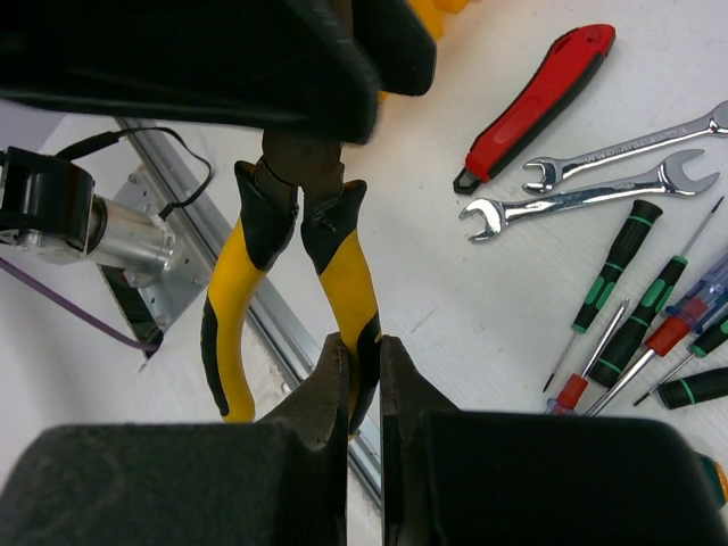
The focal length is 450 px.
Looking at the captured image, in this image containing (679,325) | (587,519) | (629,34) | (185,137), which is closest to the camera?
(587,519)

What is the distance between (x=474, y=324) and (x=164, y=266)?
1.109 feet

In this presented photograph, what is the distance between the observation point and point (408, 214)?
0.38m

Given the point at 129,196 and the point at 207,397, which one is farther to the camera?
the point at 129,196

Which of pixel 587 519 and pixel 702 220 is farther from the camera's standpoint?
pixel 702 220

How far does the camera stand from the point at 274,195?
10.9 cm

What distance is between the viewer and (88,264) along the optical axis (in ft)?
1.81

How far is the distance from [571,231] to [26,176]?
1.411 feet

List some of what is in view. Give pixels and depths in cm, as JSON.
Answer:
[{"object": "curved pliers", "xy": [341, 262], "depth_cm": 11.8}, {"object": "glossy wrenches", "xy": [598, 196], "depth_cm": 32.0}]

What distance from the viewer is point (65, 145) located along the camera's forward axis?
24.20 inches

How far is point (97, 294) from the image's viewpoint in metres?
0.53

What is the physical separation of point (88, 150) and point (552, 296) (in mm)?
434

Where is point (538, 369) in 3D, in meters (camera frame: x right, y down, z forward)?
(0.120, 0.066, 0.317)

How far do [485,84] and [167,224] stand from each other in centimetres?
35.5

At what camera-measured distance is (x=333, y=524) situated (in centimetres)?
6.8

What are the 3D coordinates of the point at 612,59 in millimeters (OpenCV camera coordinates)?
(185, -165, 337)

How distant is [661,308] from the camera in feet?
0.95

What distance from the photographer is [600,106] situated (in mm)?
335
